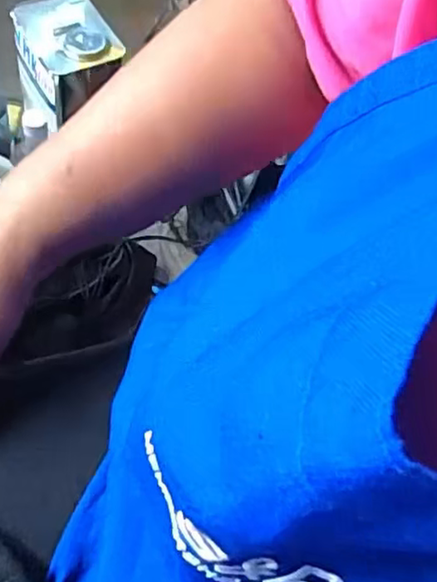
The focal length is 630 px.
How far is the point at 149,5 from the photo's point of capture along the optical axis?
1.157m

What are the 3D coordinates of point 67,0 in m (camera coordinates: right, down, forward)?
(-0.204, -0.395, 0.807)

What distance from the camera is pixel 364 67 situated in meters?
0.262

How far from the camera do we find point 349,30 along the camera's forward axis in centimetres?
25.5

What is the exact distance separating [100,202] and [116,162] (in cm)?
2.1

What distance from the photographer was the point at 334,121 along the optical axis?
0.226m

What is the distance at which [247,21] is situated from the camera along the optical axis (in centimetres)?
28.7

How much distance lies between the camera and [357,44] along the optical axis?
25.7 cm

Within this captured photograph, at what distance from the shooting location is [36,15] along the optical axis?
785 millimetres

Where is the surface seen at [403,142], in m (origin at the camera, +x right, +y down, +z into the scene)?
(0.048, -0.041, 0.178)

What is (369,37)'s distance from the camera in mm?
251

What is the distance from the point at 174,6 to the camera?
1.009 metres

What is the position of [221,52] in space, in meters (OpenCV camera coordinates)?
(0.000, -0.110, 0.286)

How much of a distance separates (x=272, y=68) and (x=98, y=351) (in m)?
0.182
